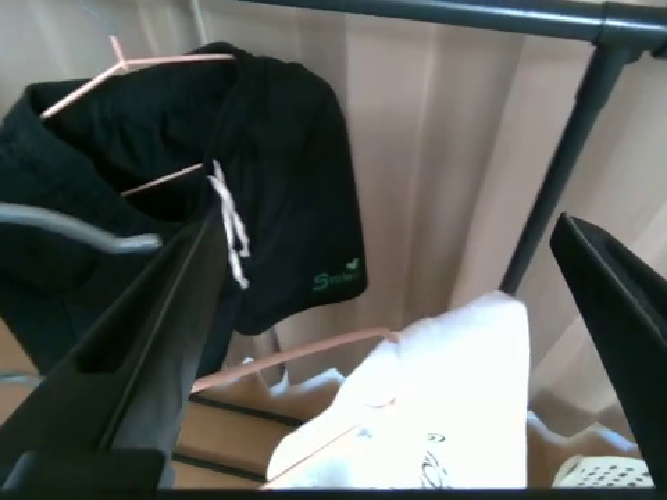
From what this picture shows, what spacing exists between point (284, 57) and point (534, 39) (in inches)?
11.35

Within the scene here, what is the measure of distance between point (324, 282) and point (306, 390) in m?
0.716

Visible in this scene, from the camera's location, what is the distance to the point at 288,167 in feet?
1.812

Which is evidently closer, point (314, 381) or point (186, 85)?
point (186, 85)

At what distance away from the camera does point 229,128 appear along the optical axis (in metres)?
0.493

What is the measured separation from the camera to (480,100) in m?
0.559

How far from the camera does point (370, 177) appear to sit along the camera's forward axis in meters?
0.709

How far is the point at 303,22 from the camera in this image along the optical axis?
53.0 centimetres

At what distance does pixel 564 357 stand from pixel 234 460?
90.5 centimetres

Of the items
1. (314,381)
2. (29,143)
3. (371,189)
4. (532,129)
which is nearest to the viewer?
(29,143)

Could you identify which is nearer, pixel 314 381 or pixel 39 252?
pixel 39 252

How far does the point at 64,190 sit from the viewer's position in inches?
17.37

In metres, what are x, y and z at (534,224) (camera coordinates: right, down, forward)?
(0.181, -0.023, 0.399)

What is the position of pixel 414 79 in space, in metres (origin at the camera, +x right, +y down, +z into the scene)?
(0.104, -0.218, 0.575)

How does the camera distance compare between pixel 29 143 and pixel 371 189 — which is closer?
pixel 29 143

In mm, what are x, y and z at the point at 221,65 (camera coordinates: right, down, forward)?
(-114, -190, 472)

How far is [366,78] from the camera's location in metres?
0.571

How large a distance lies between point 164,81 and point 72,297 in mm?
252

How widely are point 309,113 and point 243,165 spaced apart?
9.7cm

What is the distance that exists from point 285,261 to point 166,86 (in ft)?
0.985

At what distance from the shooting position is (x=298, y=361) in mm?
1261

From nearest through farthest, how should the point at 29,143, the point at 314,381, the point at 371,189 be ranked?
the point at 29,143 → the point at 371,189 → the point at 314,381

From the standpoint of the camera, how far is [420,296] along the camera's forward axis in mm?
967
